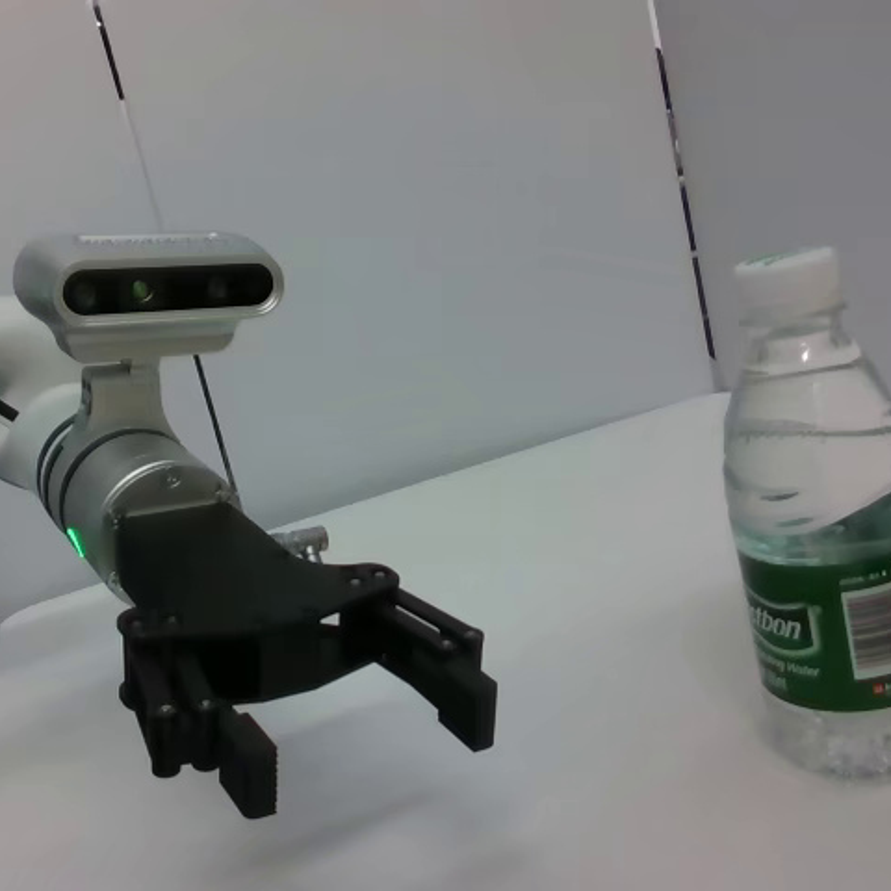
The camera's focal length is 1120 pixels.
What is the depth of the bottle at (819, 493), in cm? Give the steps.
Actual span ≈ 17.7 cm
Endpoints: (819, 249), (819, 773)
Span in the image = 773 - 249 = 524 px
Distance = focal length · actual span / span in the image = 1120 · 17.7 / 524 = 37.8 cm
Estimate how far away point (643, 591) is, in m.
0.580
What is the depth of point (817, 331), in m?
0.357
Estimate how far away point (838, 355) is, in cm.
35.8
